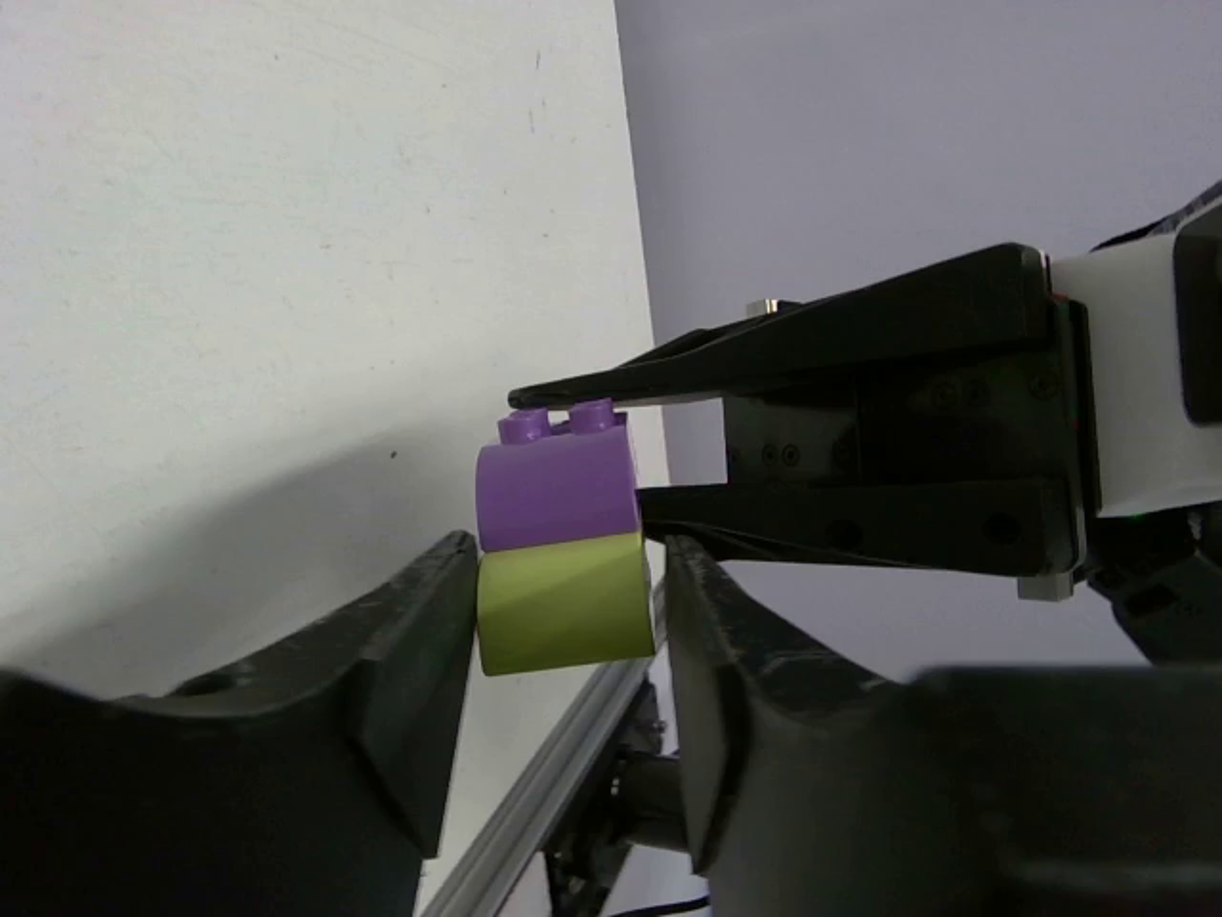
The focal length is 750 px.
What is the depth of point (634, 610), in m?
0.136
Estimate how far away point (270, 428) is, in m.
0.267
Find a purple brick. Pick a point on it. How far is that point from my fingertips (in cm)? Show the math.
Where the fingertips would meet: pixel (569, 550), depth ~ 14.9 cm
Purple brick: pixel (558, 482), depth ~ 15.0 cm
Ahead = object depth - fingertip depth = 15.0 - 14.9 = 0.1 cm
Right of the fingertips ~ -0.2 cm
Down from the fingertips ~ -1.3 cm
Distance = sqrt(ahead**2 + right**2 + down**2) = sqrt(0.1**2 + (-0.2)**2 + (-1.3)**2) = 1.3 cm
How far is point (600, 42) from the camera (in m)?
0.564
